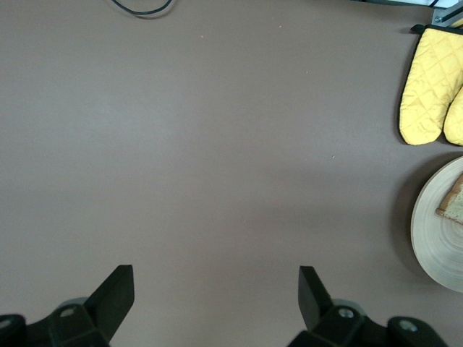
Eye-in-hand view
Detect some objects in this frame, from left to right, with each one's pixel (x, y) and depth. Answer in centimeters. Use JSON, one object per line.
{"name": "yellow oven mitt", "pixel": [435, 78], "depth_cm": 56.0}
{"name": "white plate", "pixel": [437, 241], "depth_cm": 59.8}

